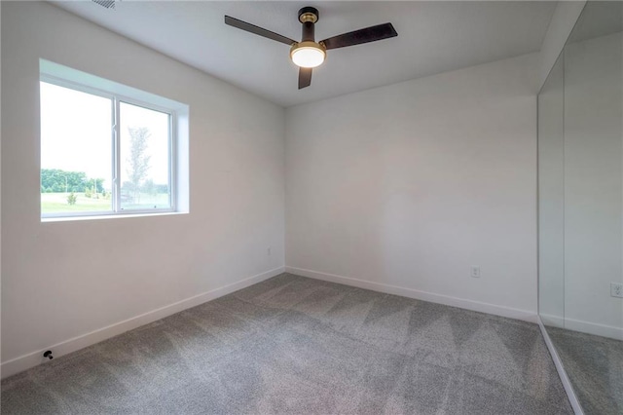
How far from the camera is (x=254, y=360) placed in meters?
1.96

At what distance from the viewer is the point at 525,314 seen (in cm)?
257

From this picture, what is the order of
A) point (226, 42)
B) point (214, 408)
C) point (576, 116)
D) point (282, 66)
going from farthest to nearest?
point (282, 66) > point (226, 42) > point (576, 116) > point (214, 408)

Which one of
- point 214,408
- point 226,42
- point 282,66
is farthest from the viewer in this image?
point 282,66

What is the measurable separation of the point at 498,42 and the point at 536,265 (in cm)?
211

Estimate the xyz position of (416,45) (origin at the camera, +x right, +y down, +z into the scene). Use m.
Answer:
(0.96, -1.49, 2.40)

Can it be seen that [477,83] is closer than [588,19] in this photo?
No

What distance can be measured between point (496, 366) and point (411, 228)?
5.09 ft

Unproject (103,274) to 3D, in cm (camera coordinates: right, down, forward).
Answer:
(-176, 57, 221)

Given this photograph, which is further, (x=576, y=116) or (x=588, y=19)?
(x=576, y=116)

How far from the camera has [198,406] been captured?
5.04ft

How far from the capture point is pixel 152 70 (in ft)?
8.20

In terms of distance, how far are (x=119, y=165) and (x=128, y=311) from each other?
1.36 metres

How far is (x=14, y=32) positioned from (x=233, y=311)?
2753 millimetres

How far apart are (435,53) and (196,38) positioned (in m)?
2.23

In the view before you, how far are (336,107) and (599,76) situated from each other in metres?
2.54

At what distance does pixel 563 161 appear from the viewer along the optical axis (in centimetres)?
208

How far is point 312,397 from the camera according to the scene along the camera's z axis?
1601mm

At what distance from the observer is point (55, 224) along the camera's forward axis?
196 centimetres

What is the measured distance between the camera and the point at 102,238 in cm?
221

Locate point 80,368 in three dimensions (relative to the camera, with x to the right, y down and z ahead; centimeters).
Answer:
(-165, 115, 186)

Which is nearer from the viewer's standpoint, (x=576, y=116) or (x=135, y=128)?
(x=576, y=116)

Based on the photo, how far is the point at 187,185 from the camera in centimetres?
284
